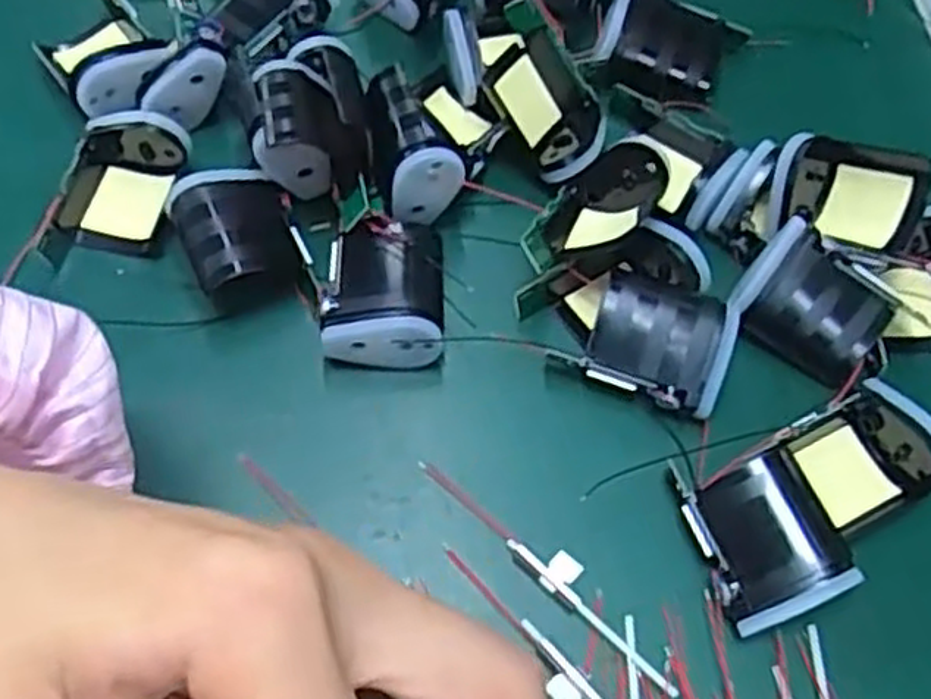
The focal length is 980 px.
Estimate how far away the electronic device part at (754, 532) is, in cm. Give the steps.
Edge pixels: (670, 464), (749, 637)
True size ~ 5.2 cm
Apparent size = sqrt((749 - 670)**2 + (637 - 464)**2) = 190 px
Distance from the camera = focal length * true size / apparent size = 980 * 5.2 / 190 = 26.8 cm
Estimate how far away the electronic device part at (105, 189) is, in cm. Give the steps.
Edge pixels: (113, 113), (56, 269)
True size ~ 5.3 cm
Apparent size = sqrt((113 - 56)**2 + (269 - 113)**2) = 166 px
Distance from the camera = focal length * true size / apparent size = 980 * 5.3 / 166 = 31.3 cm
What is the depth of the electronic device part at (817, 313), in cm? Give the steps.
Edge pixels: (755, 259), (866, 358)
True size ~ 4.6 cm
Apparent size = sqrt((866 - 755)**2 + (358 - 259)**2) = 149 px
Distance from the camera = focal length * true size / apparent size = 980 * 4.6 / 149 = 30.3 cm
